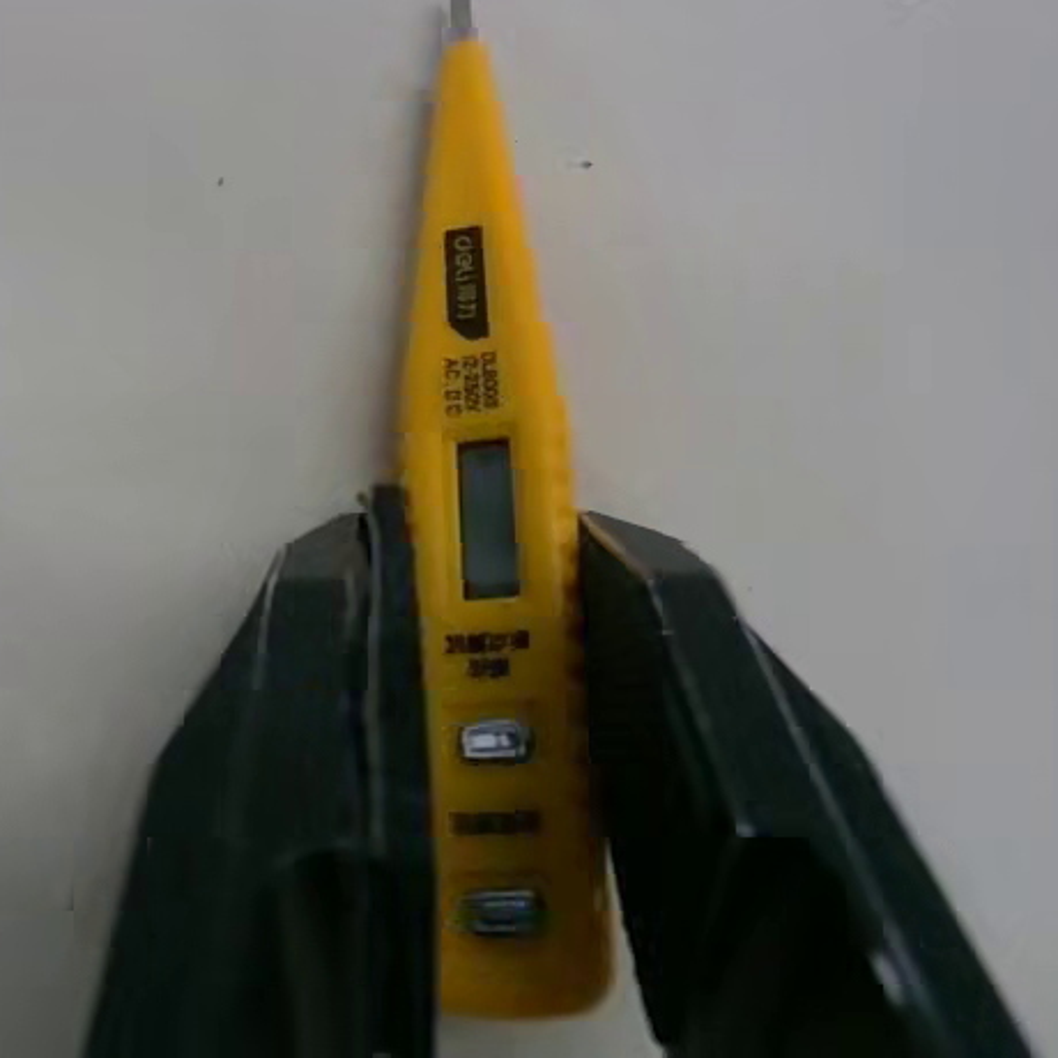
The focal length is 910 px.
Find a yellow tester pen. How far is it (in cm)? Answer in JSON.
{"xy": [484, 447], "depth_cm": 9.5}
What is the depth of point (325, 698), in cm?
6.3
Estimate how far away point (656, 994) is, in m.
0.069
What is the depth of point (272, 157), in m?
0.106
